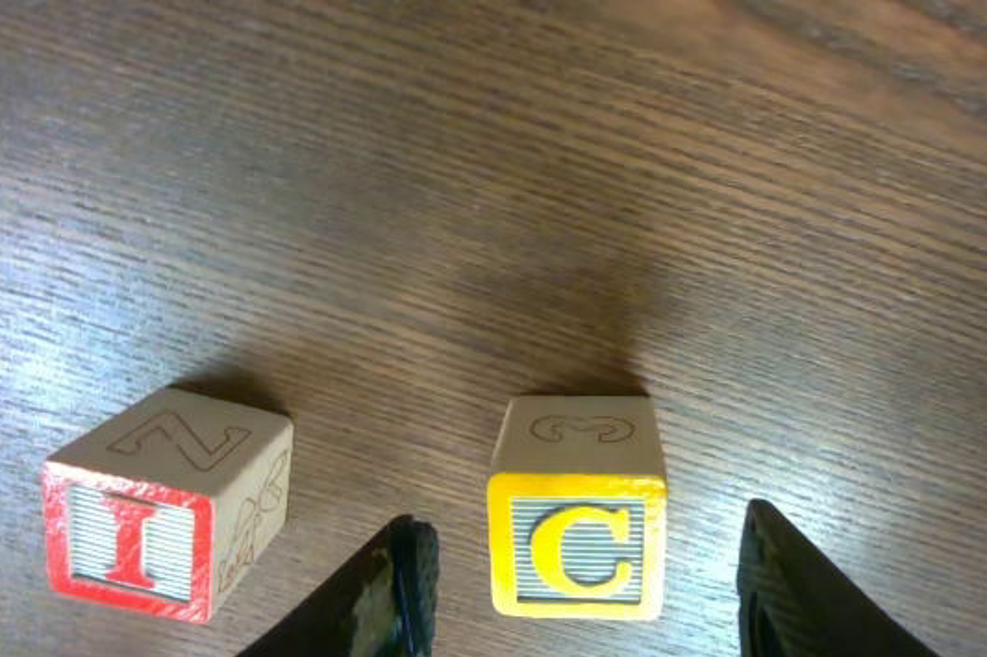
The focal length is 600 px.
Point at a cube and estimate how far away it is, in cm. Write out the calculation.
Pixel: (167, 483)
Opposite edges: (138, 609), (186, 392)
Span in pixels = sqrt((186 - 138)**2 + (609 - 392)**2) = 222 px
Actual span ~ 4.2 cm
Distance = focal length * actual span / span in pixels = 600 * 4.2 / 222 = 11.4 cm
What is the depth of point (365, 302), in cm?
12.2
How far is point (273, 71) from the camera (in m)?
0.109
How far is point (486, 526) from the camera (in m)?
0.138
